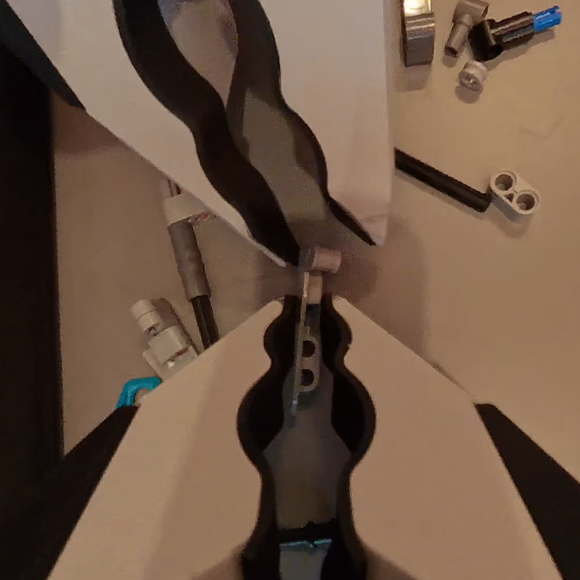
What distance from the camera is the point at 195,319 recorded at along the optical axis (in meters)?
0.170

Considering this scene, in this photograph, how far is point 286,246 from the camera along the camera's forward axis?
156 millimetres

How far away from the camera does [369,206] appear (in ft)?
0.442

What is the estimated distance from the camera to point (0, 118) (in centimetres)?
18.1

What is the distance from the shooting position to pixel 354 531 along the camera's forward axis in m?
0.069
